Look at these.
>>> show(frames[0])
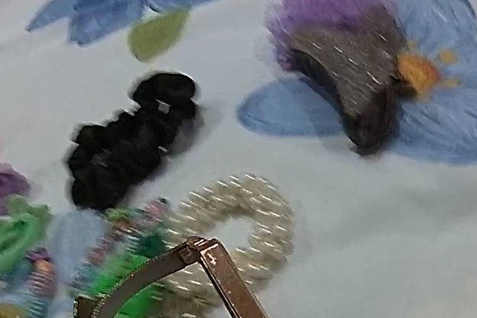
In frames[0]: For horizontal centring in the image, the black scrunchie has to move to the right.
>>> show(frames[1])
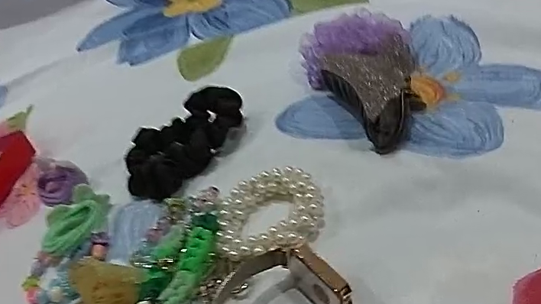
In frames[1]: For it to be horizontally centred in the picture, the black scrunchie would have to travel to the right.
